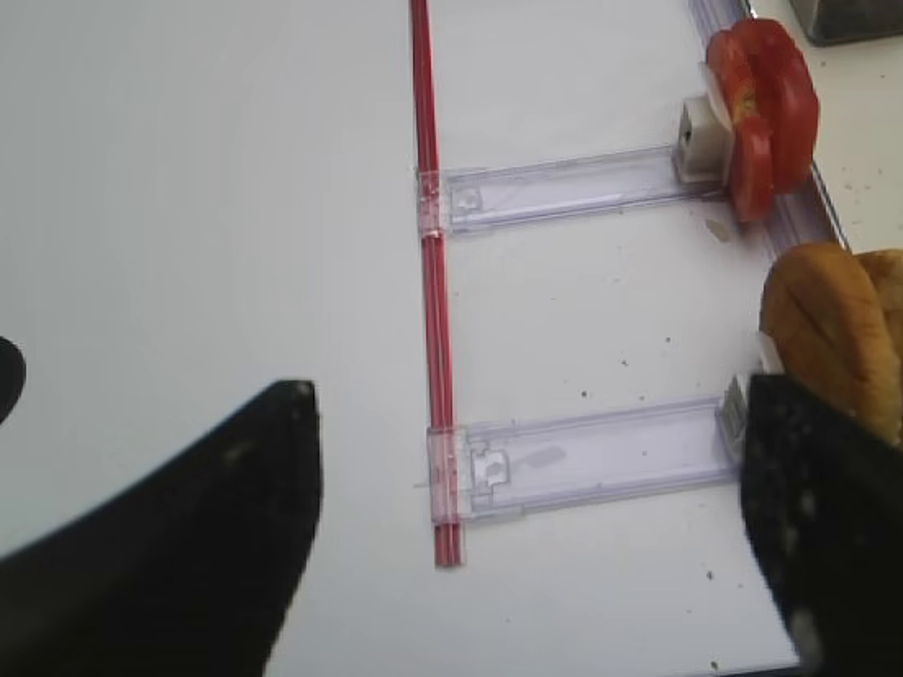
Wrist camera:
**Question:** left or right for the bun halves @ column 877, row 353
**Answer:** right

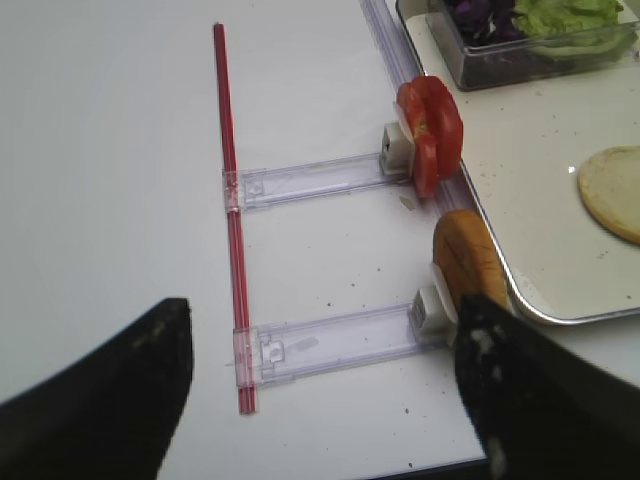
**Question:** left or right for the tomato slices @ column 431, row 145
**Answer:** right

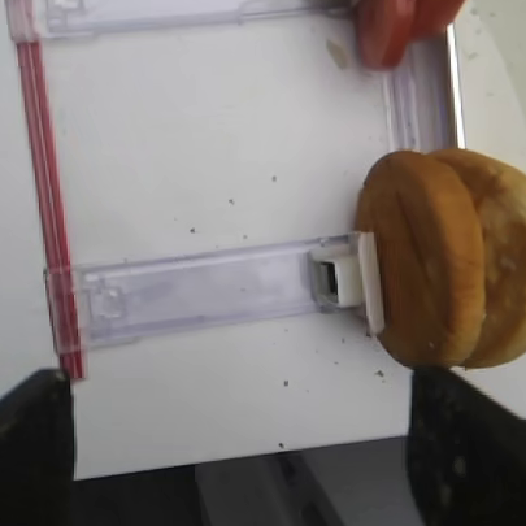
**Question:** left or right for the bun halves @ column 463, row 274
**Answer:** right

